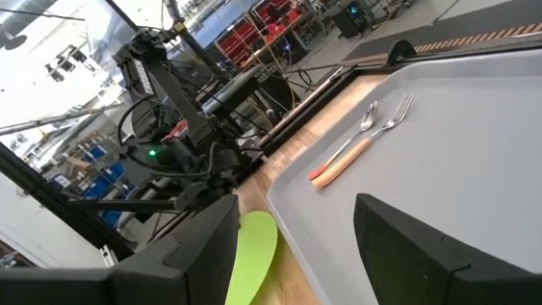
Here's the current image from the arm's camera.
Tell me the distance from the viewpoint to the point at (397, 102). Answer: Around 553 mm.
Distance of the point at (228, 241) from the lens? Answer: Its depth is about 96 mm.
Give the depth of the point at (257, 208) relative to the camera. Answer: Looks like 610 mm.
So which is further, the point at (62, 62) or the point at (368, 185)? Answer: The point at (62, 62), it's more distant.
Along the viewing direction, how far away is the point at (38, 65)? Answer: Roughly 4193 mm.
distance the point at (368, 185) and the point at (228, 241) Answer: Just about 354 mm.
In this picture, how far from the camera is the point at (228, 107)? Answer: Approximately 1238 mm.
